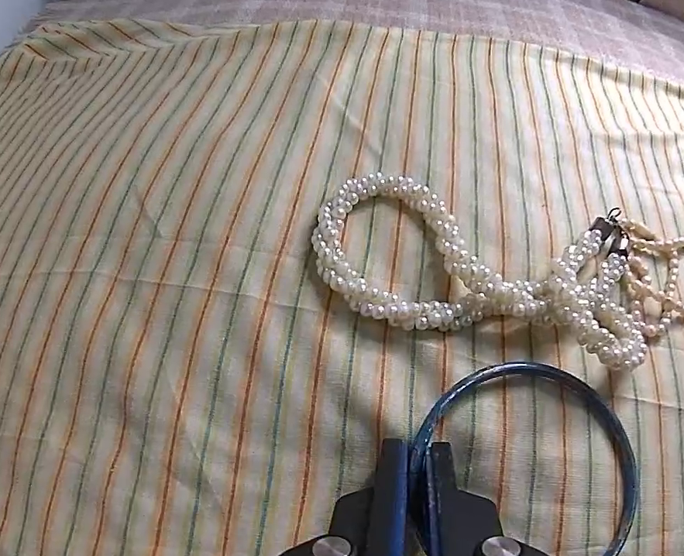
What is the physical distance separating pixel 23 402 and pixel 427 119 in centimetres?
18.6

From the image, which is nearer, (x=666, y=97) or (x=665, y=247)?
(x=665, y=247)

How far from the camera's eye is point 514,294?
0.134 meters

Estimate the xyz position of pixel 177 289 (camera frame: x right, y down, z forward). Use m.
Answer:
(-0.052, 0.003, 0.146)

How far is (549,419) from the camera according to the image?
12.5cm

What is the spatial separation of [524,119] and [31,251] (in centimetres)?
21.1

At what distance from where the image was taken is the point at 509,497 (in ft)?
0.372

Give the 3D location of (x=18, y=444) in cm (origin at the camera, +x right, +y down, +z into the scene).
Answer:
(-10.5, 4.8, 11.9)

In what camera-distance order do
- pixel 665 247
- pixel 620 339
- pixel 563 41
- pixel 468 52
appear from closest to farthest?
pixel 620 339 → pixel 665 247 → pixel 468 52 → pixel 563 41

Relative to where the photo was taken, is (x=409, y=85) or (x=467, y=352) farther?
(x=409, y=85)

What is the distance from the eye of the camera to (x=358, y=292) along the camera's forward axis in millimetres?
140

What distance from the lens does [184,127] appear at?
0.186 metres

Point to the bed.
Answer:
(62, 310)

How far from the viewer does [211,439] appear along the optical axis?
0.123 meters

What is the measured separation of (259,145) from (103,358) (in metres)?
0.097

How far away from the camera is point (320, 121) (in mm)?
189

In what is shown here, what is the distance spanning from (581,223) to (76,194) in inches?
7.73

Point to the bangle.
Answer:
(612, 423)

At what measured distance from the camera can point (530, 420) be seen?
0.125 meters
